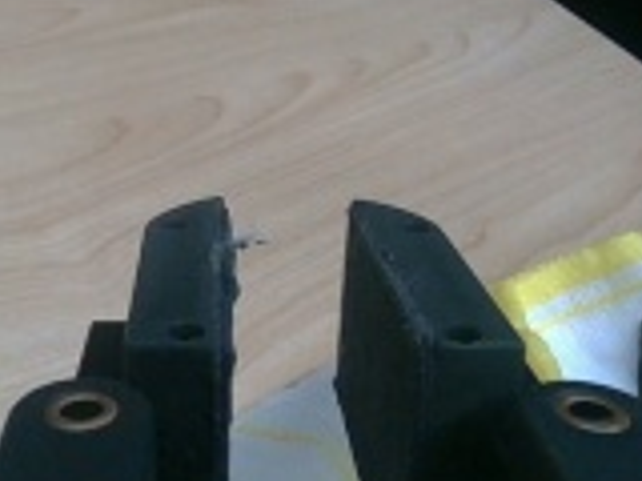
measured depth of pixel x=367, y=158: 320 mm
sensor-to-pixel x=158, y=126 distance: 284 mm
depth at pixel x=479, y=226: 315 mm
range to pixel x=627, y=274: 172 mm
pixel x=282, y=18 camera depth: 370 mm
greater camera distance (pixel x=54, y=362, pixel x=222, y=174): pixel x=222, y=174
